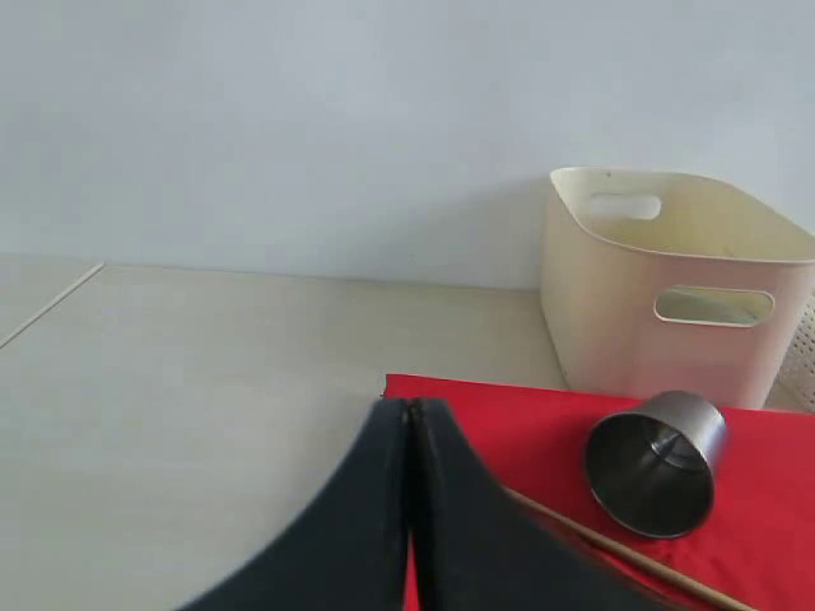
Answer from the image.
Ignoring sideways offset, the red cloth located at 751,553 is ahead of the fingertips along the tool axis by 0.174 m.
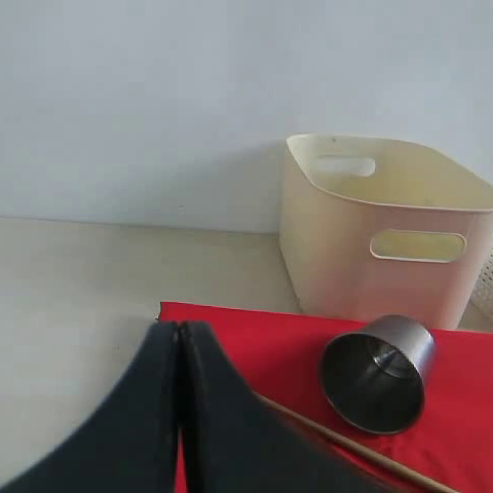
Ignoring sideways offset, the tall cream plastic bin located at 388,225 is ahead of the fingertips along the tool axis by 0.298 m.
